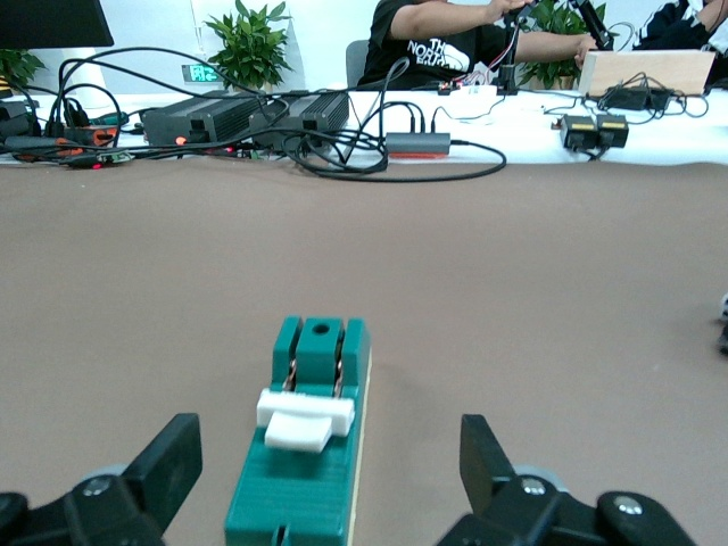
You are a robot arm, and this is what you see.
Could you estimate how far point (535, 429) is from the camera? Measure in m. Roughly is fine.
0.22 meters
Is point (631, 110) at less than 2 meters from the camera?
yes
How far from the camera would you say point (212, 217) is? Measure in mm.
460 millimeters
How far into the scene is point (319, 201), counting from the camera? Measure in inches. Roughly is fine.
19 inches
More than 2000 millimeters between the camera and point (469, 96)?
no
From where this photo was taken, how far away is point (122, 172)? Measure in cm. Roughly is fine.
60 centimeters
